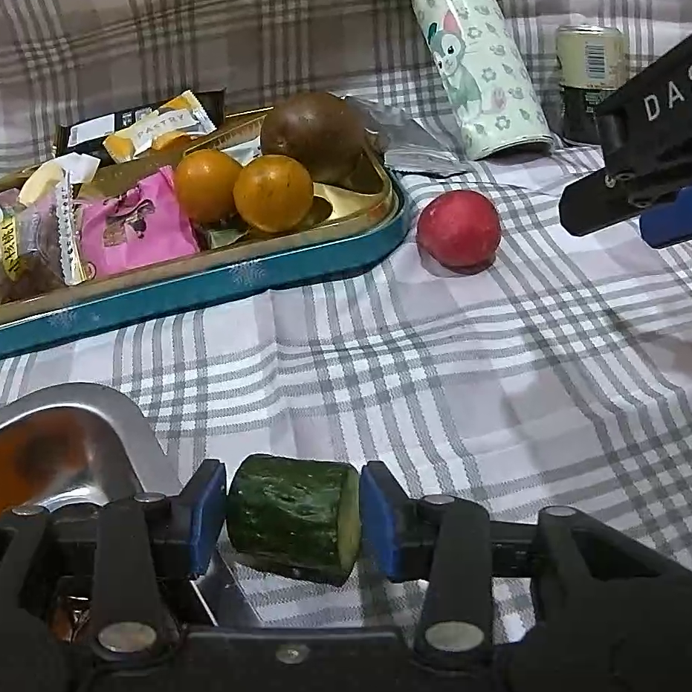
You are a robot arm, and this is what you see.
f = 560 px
If the teal tin located at 169,299 were pushed a little toward the right edge of the frame, would it get farther from the centre? Answer: no
On which side should I place a label so it stays clear of the teal tin located at 169,299, left or right? Answer: right
Would cropping away the left half of the photo leave the part of the steel tray located at 110,429 in it? Answer: no
